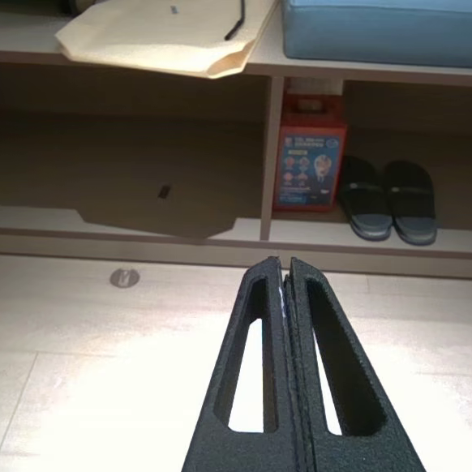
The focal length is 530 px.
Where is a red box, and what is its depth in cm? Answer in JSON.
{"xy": [312, 135], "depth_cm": 100.7}
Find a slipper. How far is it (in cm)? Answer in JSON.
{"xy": [406, 179], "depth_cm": 116.6}
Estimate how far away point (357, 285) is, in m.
1.078
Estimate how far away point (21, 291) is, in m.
1.033
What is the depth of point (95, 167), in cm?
121.3
